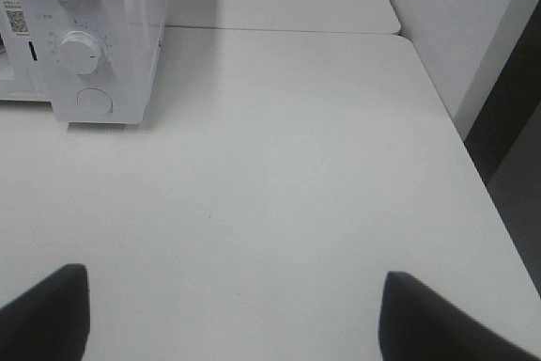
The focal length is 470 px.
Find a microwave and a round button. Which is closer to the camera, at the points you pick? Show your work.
Microwave: at (64, 38), depth ≈ 43.9 cm
Round button: at (95, 102), depth ≈ 49.4 cm
Comparison: 43.9 < 49.4
Answer: microwave
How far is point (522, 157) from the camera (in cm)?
116.6
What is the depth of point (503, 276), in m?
0.413
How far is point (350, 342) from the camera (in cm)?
36.5
